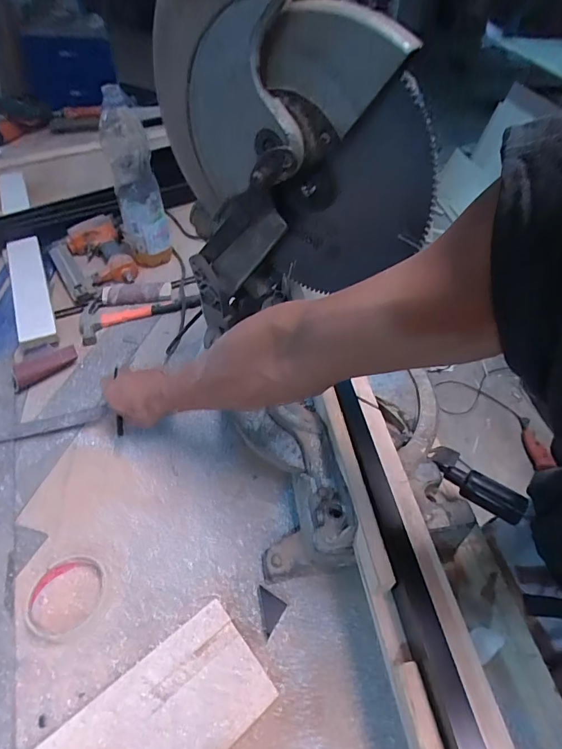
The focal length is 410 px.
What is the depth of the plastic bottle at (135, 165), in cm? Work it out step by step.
Edge pixels: (110, 84), (155, 267)
Real span ≈ 38.8 cm
Apparent span = √((155 - 110)² + (267 - 84)²) = 188 px
Distance from the camera = focal length × real span / apparent span = 410 × 38.8 / 188 = 84.6 cm
